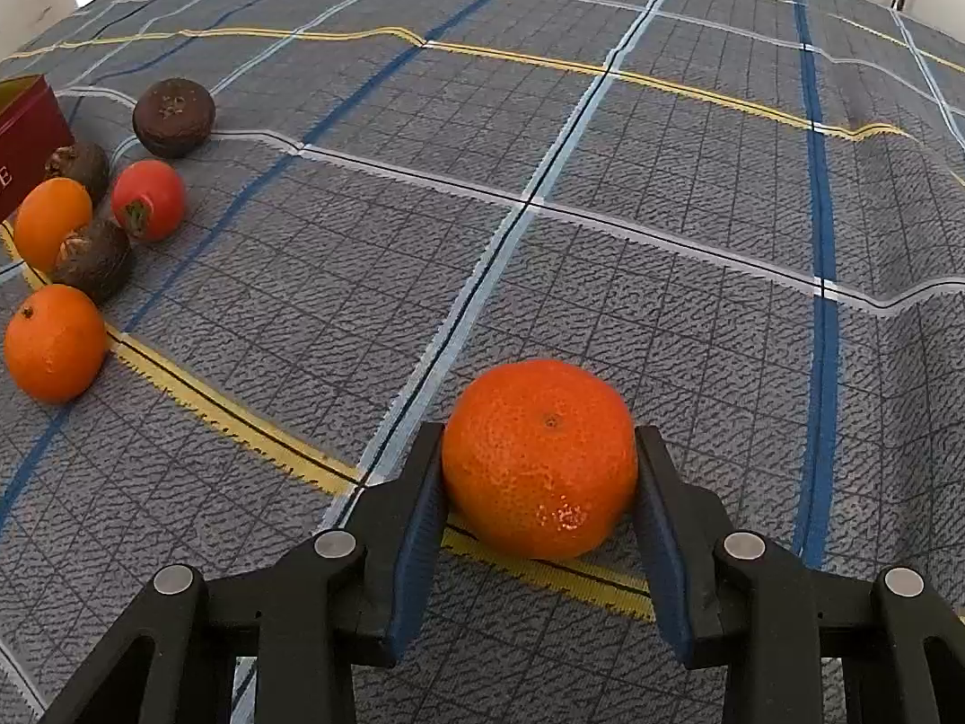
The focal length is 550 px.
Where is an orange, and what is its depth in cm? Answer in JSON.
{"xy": [541, 468], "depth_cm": 9.7}
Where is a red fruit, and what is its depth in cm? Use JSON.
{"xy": [147, 201], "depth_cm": 16.1}
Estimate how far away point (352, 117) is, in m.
0.228
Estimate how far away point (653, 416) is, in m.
0.137
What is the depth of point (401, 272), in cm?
16.7
